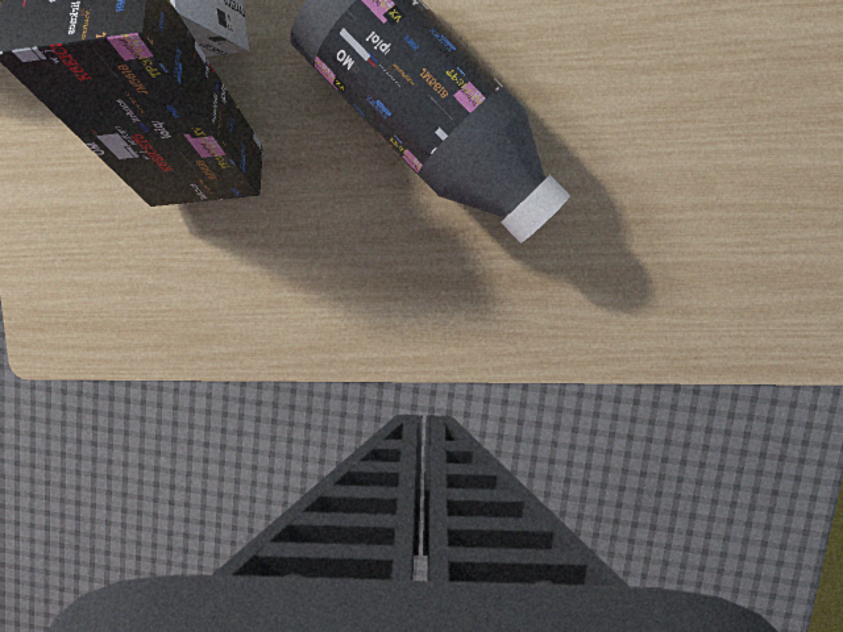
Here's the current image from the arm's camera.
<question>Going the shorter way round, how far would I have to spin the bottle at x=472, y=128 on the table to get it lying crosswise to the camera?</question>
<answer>45°.</answer>
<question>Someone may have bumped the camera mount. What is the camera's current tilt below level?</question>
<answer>78°.</answer>
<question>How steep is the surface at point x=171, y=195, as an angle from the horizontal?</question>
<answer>60°.</answer>
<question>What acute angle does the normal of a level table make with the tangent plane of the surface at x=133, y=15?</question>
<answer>60°.</answer>
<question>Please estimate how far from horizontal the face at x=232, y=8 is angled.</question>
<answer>90°.</answer>
